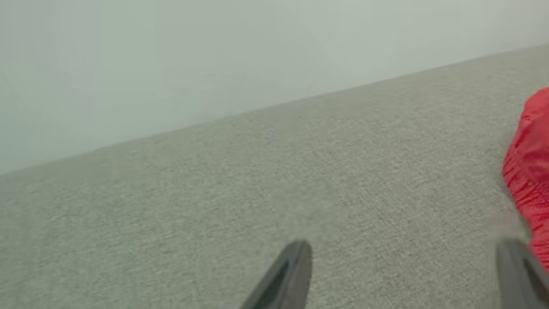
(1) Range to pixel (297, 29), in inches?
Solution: Somewhere near 21.1 in.
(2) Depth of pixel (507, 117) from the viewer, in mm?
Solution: The camera is 290 mm from pixel (507, 117).
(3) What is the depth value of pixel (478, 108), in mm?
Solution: Close to 309 mm.
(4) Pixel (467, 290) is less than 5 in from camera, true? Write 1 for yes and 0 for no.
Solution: 0
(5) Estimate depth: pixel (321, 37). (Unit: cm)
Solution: The depth is 54.5 cm.
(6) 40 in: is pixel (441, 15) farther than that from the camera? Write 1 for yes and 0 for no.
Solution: 0
